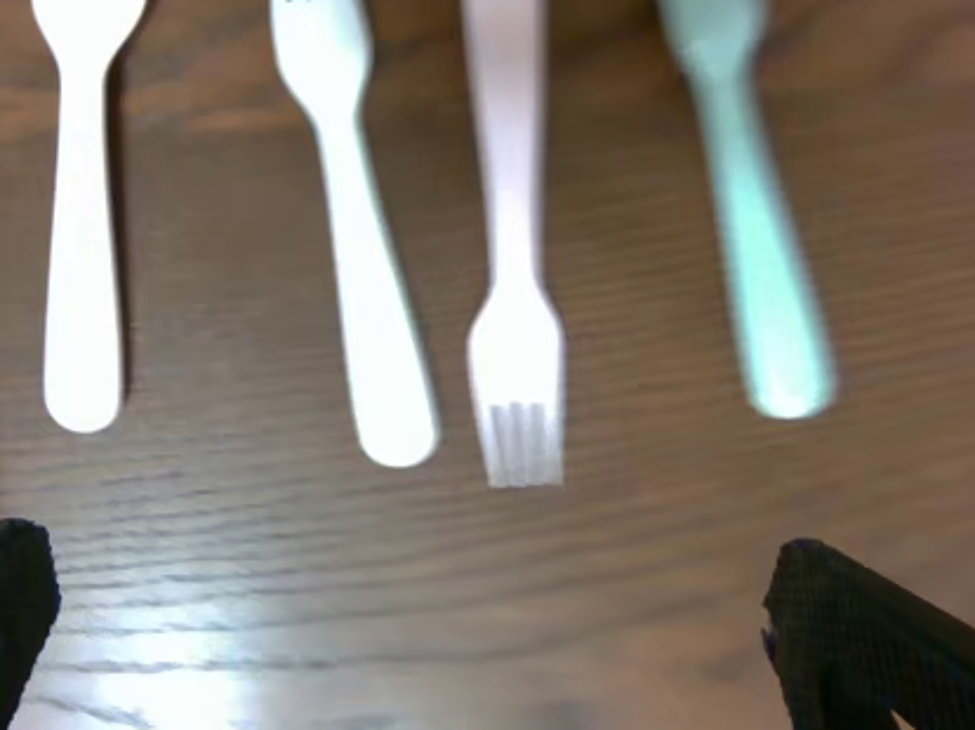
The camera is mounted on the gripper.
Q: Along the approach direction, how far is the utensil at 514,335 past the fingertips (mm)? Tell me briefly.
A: It's 130 mm.
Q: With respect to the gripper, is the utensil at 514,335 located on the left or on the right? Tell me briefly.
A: My answer: right.
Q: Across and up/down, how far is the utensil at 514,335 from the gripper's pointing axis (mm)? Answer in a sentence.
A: It's 31 mm to the right and 29 mm down in the gripper's frame.
